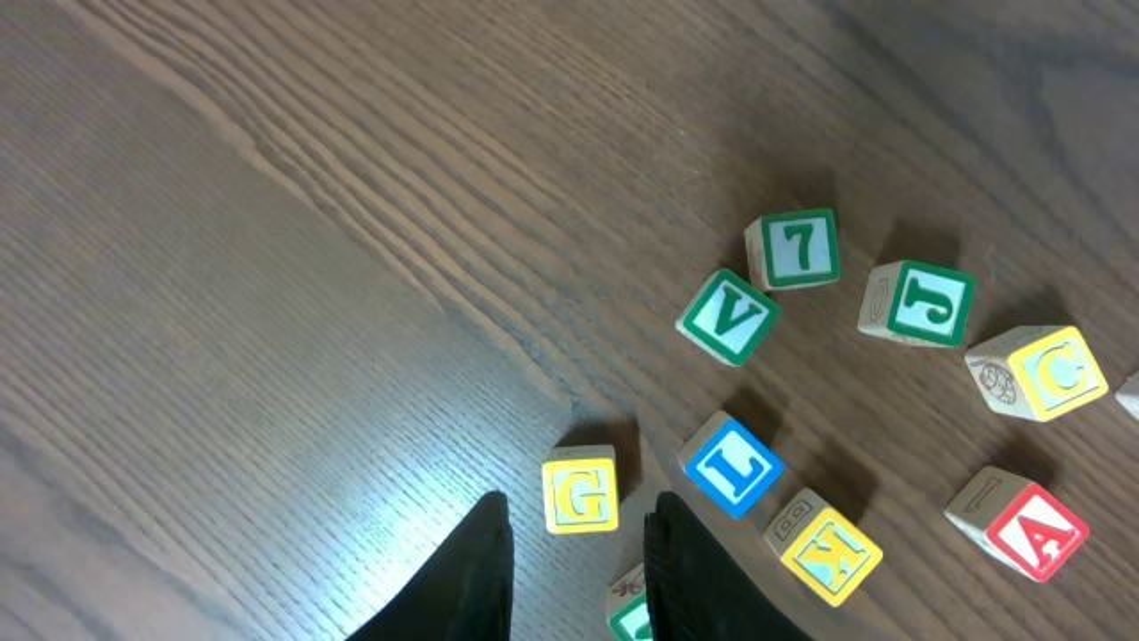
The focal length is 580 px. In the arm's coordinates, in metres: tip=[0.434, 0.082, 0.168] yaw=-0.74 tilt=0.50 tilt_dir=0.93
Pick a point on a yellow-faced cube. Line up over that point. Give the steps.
Yellow-faced cube: pixel (579, 469)
Going straight down, the gripper lands at: (589, 411)
Offset right in the picture ~ -0.004 m
Offset up in the picture ~ -0.021 m
Picture right, in the arm's axes = (cos(yaw), sin(yaw)) = (cos(-0.74), sin(-0.74)) = (0.738, -0.674)
Picture up, in the arm's axes = (-sin(yaw), cos(yaw)) = (0.674, 0.738)
Move = offset right * picture right + offset up * picture up = -0.004 * (0.738, -0.674) + (-0.021) * (0.674, 0.738) = (-0.017, -0.013) m
Goal = tip + move = (0.434, 0.082) + (-0.017, -0.013) = (0.417, 0.069) m
Length of the move = sqrt((-0.017)**2 + (-0.013)**2) = 0.021 m
Lined up to begin with (within 0.02 m)? 0.021 >= 0.02, so no
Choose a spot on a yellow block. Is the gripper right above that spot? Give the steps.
Yellow block: pixel (1054, 364)
Going straight down, the gripper lands at: (589, 411)
Offset right in the picture ~ 0.184 m
Offset up in the picture ~ 0.025 m
Picture right, in the arm's axes = (cos(yaw), sin(yaw)) = (cos(-0.74), sin(-0.74)) = (0.738, -0.674)
Picture up, in the arm's axes = (-sin(yaw), cos(yaw)) = (0.674, 0.738)
Move = offset right * picture right + offset up * picture up = 0.184 * (0.738, -0.674) + 0.025 * (0.674, 0.738) = (0.153, -0.106) m
Goal = tip + move = (0.434, 0.082) + (0.153, -0.106) = (0.587, -0.024) m
Length of the move = sqrt(0.153**2 + (-0.106)**2) = 0.186 m
Lined up (within 0.02 m)? 0.186 >= 0.02, so no
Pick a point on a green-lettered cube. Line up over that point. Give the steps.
Green-lettered cube: pixel (730, 317)
Going straight down, the gripper lands at: (589, 411)
Offset right in the picture ~ 0.058 m
Offset up in the picture ~ 0.042 m
Picture right, in the arm's axes = (cos(yaw), sin(yaw)) = (cos(-0.74), sin(-0.74)) = (0.738, -0.674)
Picture up, in the arm's axes = (-sin(yaw), cos(yaw)) = (0.674, 0.738)
Move = offset right * picture right + offset up * picture up = 0.058 * (0.738, -0.674) + 0.042 * (0.674, 0.738) = (0.071, -0.008) m
Goal = tip + move = (0.434, 0.082) + (0.071, -0.008) = (0.505, 0.074) m
Length of the move = sqrt(0.071**2 + (-0.008)**2) = 0.071 m
Lined up to begin with (within 0.02 m)? 0.071 >= 0.02, so no
